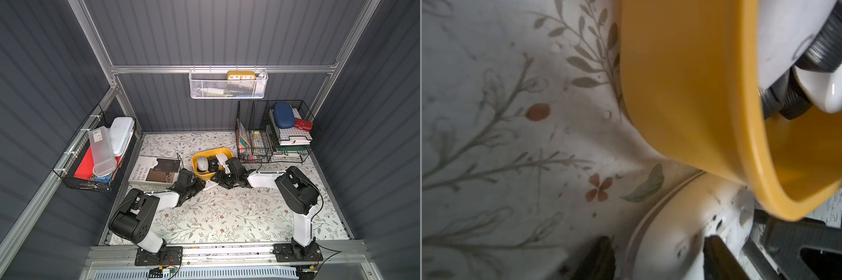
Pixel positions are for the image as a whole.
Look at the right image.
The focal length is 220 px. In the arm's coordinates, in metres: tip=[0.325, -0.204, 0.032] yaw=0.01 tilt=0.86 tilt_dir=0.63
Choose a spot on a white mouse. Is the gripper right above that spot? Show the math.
White mouse: pixel (835, 91)
Going straight down, the gripper lands at: (656, 247)
Error right in the image ~ 0.135 m
Error up in the image ~ 0.072 m
Image right, in the arm's axes = (cos(yaw), sin(yaw)) = (cos(0.01), sin(0.01)) = (1.000, 0.010)
Image up, in the arm's axes = (-sin(yaw), cos(yaw)) = (-0.010, 1.000)
Move = error right * image right + error up * image up = 0.135 * (1.000, 0.010) + 0.072 * (-0.010, 1.000) = (0.134, 0.073) m
Target = tip + move = (0.325, -0.204) + (0.134, 0.073) = (0.459, -0.131) m
Length of the move = sqrt(0.134**2 + 0.073**2) = 0.153 m
Lined up (within 0.02 m)? 0.153 >= 0.02, so no
